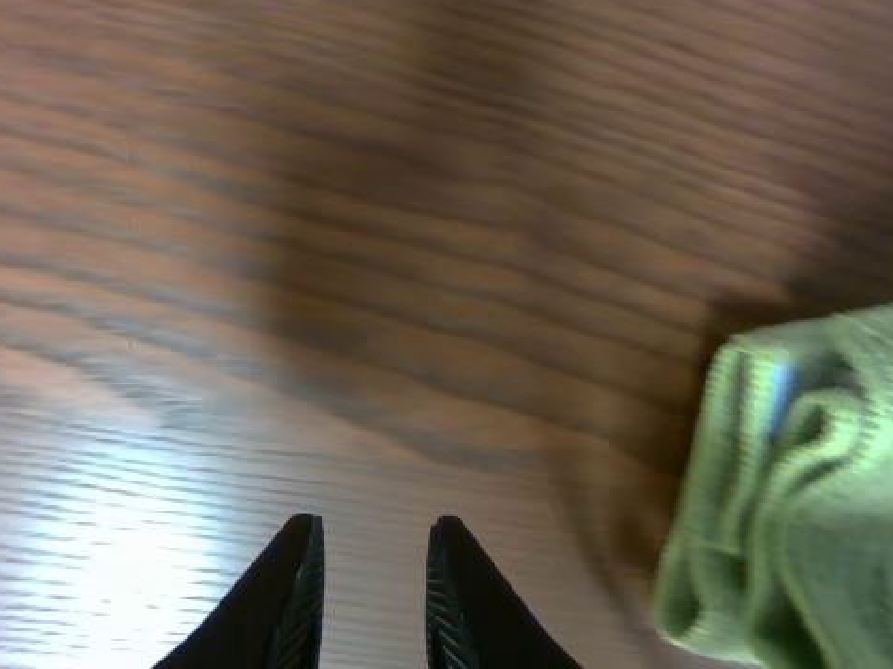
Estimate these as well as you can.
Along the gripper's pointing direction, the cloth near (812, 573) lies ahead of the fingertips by 0.050 metres.
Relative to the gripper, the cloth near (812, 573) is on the right.
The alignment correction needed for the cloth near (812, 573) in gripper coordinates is 0.123 metres right and 0.062 metres down.
